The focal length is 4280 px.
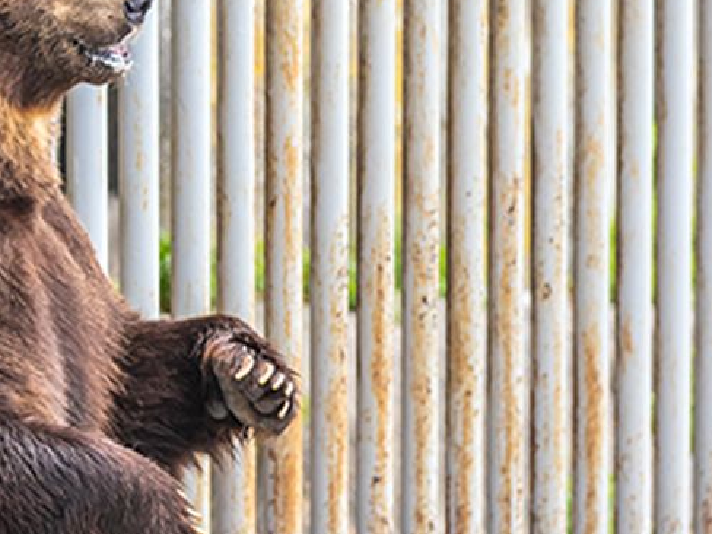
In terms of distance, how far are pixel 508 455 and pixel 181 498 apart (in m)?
3.27

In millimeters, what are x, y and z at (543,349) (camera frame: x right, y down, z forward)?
(391, 172, 8945)

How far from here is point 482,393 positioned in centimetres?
881

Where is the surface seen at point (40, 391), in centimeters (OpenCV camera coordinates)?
(-43, 17, 578)

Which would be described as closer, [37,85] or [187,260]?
[37,85]

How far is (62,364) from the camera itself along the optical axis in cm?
604

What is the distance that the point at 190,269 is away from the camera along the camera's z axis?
8.12 meters

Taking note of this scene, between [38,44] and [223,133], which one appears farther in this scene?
[223,133]

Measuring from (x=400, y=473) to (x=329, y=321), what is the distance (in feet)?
3.15

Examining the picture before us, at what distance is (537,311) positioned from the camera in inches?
353

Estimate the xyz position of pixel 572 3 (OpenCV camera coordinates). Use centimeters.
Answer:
(48, -59, 959)

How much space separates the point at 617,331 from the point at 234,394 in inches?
126

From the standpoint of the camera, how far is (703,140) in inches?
372

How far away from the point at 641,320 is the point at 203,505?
1383 mm

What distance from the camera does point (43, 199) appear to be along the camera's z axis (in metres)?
5.98

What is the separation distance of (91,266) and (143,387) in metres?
0.20

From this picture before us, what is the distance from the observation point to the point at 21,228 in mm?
5936

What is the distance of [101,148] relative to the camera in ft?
25.8

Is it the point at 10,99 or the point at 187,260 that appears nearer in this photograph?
the point at 10,99

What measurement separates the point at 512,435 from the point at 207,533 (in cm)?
79

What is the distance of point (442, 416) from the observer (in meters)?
9.18
